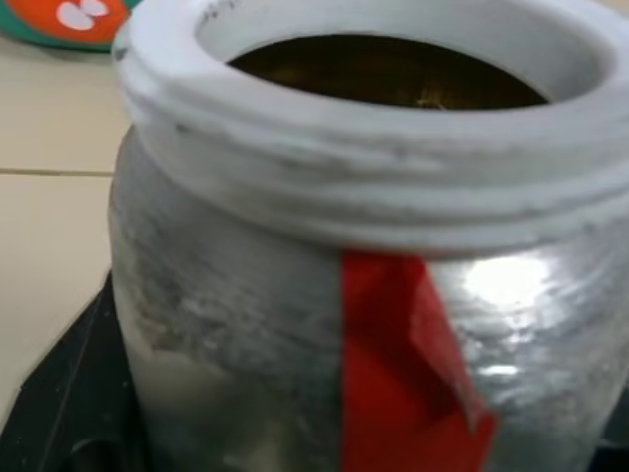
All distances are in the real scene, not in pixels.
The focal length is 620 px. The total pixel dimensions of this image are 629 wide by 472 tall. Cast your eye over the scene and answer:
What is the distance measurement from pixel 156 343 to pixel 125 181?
0.050ft

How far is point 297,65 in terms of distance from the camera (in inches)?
2.77

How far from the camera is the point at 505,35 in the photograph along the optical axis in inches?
2.60

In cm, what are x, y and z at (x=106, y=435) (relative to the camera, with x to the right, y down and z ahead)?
(-1.9, 1.9, 5.7)

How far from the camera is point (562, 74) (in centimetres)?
6.3

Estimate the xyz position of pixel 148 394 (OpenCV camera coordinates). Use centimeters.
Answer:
(-1.6, 1.5, 5.9)

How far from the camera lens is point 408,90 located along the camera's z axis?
73 mm

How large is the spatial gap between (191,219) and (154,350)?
0.013 m

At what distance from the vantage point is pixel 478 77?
70 mm

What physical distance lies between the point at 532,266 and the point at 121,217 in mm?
38

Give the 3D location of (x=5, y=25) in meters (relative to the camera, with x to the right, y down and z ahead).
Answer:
(-0.135, -0.092, 0.258)

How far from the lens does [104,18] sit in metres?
0.254

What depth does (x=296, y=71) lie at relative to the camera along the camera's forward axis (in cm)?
7.1

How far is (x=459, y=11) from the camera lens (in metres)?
0.066

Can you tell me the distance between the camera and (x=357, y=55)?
0.231ft

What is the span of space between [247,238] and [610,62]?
0.038 metres
